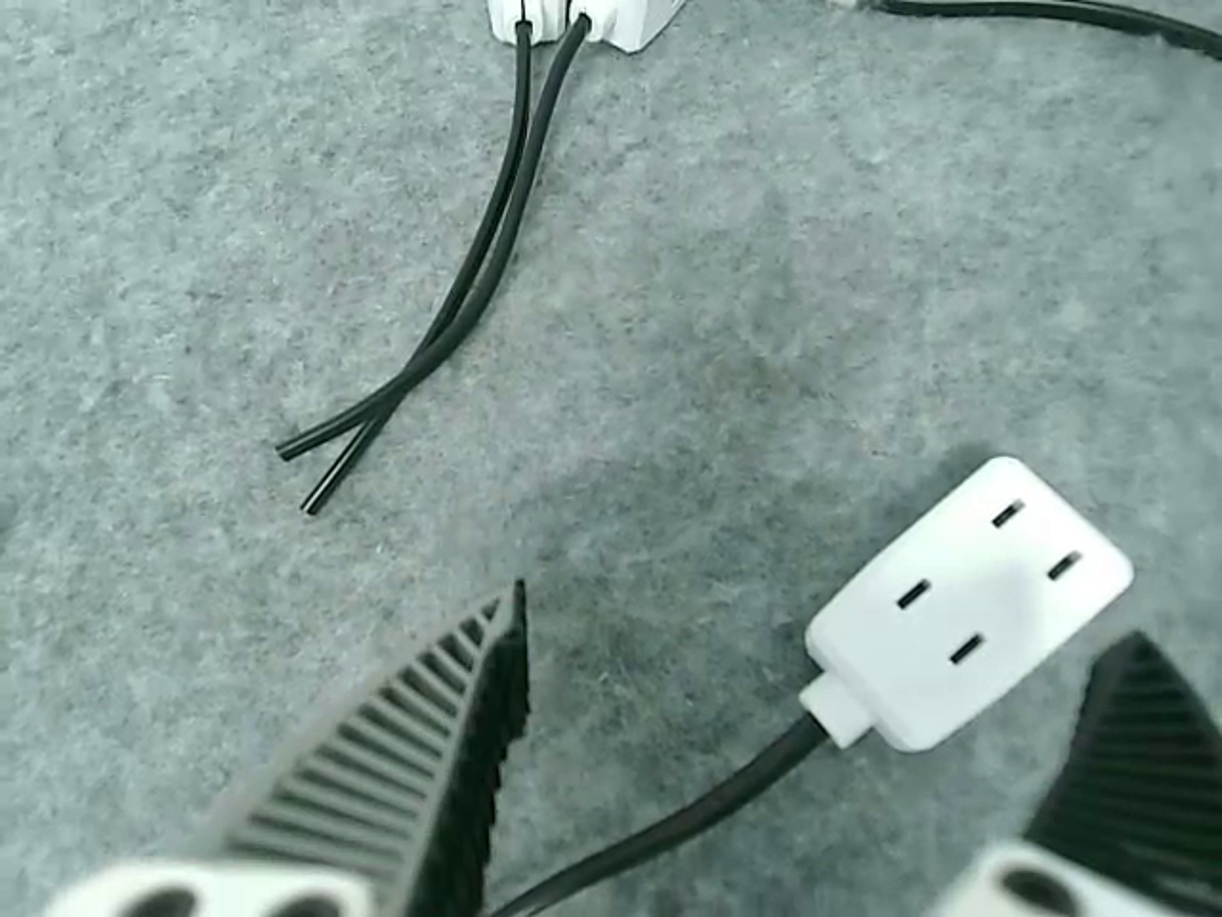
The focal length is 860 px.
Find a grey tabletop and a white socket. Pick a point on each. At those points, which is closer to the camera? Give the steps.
Grey tabletop: pixel (802, 247), depth: about 19.7 cm
White socket: pixel (965, 600), depth: about 14.6 cm
Depths: 14.6 < 19.7
Closer to the camera: white socket
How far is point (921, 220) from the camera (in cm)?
19.5
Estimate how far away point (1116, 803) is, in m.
0.080
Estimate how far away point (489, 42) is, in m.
0.232
